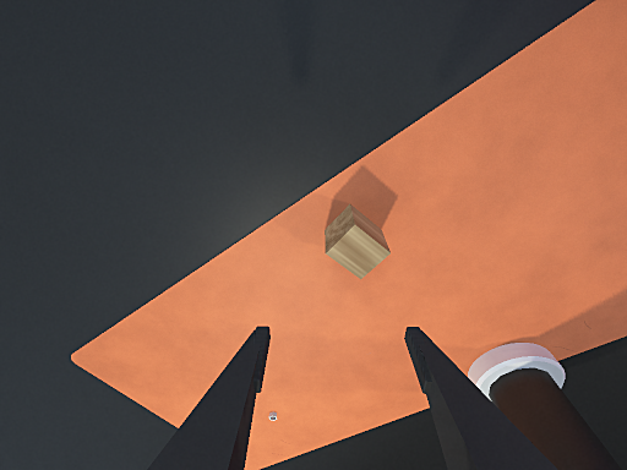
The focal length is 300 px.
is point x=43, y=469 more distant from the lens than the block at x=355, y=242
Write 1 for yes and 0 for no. 1
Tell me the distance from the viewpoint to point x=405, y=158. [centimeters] 21.9 cm
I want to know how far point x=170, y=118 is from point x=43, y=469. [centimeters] 59.6 cm
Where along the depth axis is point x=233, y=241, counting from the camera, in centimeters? 25.7 cm
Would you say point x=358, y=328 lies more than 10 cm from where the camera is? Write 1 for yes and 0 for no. 1
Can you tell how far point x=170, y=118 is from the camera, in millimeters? 210 mm
